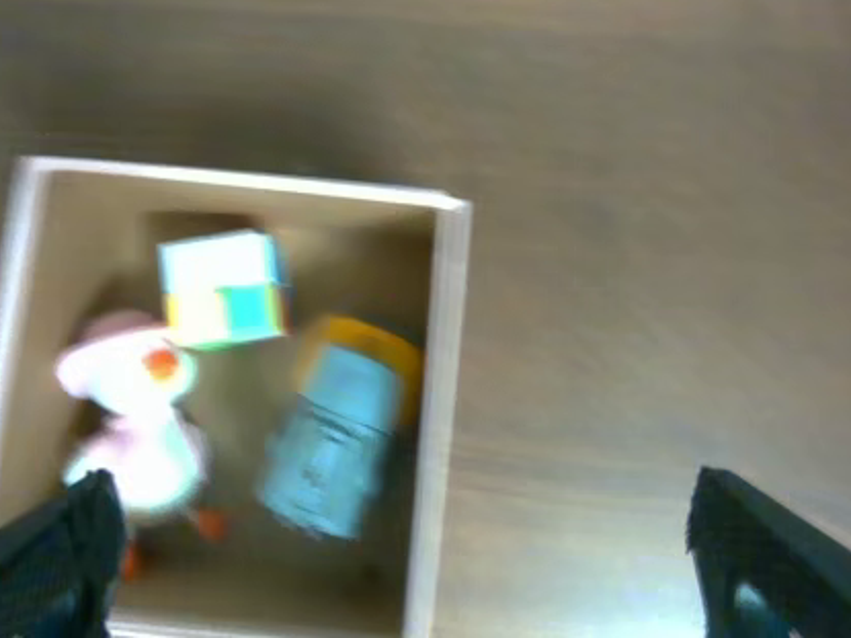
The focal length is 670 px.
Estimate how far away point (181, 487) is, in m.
0.324
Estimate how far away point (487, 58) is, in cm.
39.7
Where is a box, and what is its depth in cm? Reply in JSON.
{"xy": [370, 238], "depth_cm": 37.9}
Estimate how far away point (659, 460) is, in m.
0.361
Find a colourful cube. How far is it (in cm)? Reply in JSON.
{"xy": [224, 298], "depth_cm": 32.5}
